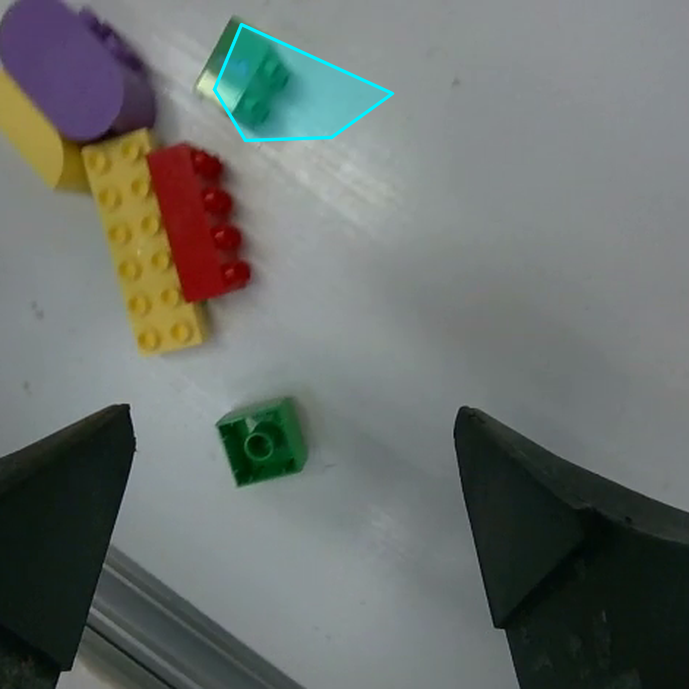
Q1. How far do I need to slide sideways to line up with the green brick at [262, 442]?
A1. Left: 1.8 centimeters

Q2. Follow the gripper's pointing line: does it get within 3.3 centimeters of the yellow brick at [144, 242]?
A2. No

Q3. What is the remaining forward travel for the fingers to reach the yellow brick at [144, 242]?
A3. 11.5 centimeters

